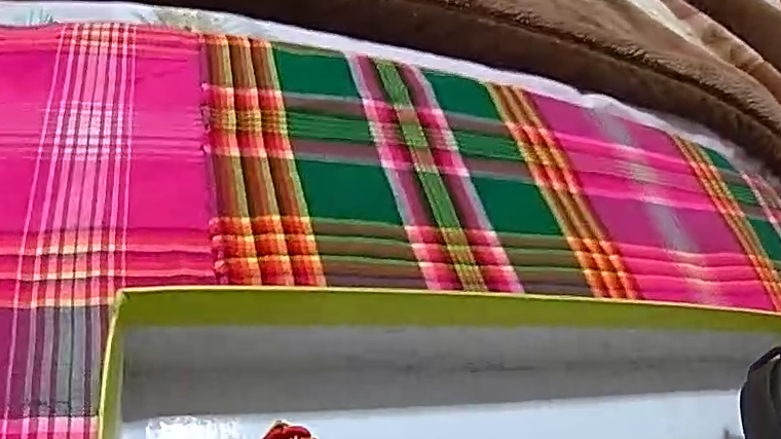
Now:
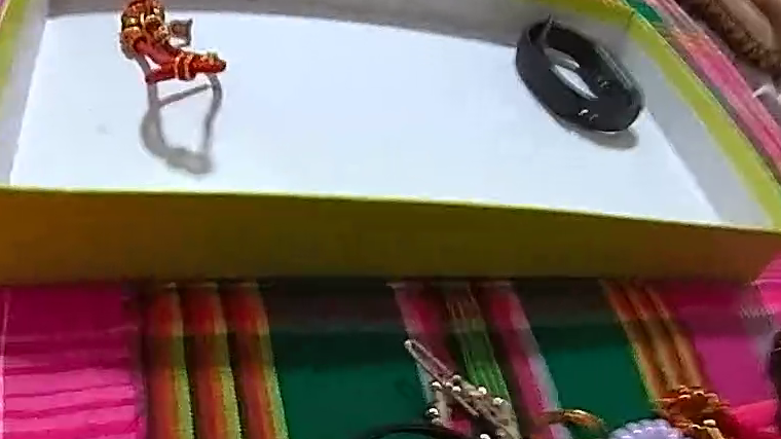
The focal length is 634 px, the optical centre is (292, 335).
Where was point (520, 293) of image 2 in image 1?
out of view
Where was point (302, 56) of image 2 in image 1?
out of view
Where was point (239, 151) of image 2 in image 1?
out of view
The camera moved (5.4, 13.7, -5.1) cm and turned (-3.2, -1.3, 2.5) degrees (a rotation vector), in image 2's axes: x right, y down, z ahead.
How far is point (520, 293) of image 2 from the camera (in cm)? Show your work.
In image 1: out of view, so can't triangulate
Estimated depth ≈ 17.7 cm
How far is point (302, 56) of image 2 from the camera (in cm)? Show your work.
In image 1: out of view, so can't triangulate
Estimated depth ≈ 21.5 cm
